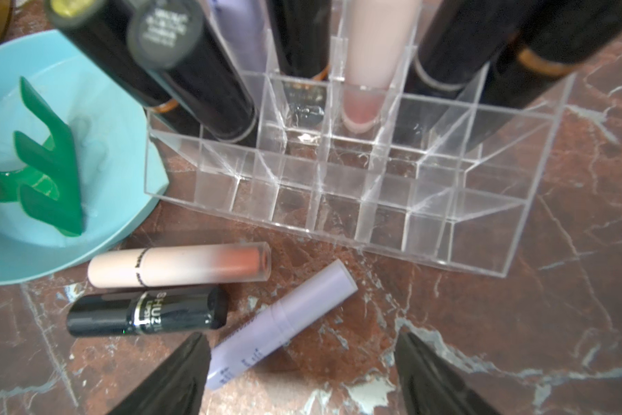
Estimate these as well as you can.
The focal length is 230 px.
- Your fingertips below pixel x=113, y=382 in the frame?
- No.
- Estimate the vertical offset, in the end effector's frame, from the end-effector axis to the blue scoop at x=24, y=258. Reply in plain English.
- Nudge it 0.3 cm up.
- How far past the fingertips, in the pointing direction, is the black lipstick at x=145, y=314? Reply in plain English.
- That'd be 1.5 cm.
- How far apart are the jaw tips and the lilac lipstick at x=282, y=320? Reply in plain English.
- Estimated at 1.6 cm.
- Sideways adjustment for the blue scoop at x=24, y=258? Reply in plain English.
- That's 16.2 cm left.
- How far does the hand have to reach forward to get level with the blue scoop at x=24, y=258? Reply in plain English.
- Approx. 4.5 cm.
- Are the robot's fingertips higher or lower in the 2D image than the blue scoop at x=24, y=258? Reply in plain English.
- In the 2D image, the robot's fingertips appear lower than the blue scoop at x=24, y=258.
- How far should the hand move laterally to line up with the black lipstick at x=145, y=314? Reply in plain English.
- It's 7.4 cm left.
